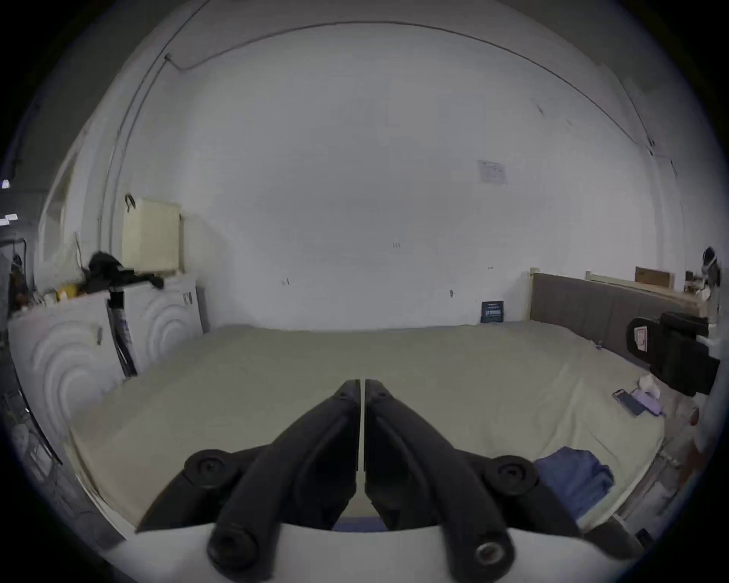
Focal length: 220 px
**How far does the spot at (473,319) lie from the point of view of this shot in cm? Roughly is fine.**
124 cm

**What is the depth value of the spot at (442,183) in cm? Roughly is fine.**
112 cm

**In the actual world, the spot at (399,259) is how far from the spot at (219,259) in cm? Roughly is fine.**
113 cm

**Checking: how far is the spot at (519,375) from the spot at (442,183) in cm? Roughly is fine.**
108 cm

**Which is at a greater distance from the camera, the spot at (399,259) or the spot at (519,375)?**
The spot at (399,259)

**From this vantage point, how far off is the spot at (497,255) in cm? Roughly is fine.**
118 cm

